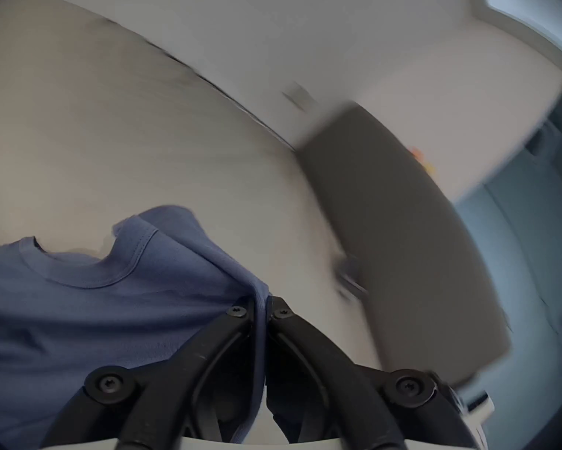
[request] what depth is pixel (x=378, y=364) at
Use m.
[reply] 0.637 m
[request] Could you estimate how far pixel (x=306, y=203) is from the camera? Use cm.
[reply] 88.4 cm
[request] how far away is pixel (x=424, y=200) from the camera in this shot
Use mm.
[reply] 697 mm
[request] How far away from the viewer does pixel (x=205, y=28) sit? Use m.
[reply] 0.602 m
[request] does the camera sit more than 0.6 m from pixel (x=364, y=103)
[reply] Yes
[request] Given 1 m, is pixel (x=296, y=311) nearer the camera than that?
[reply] Yes
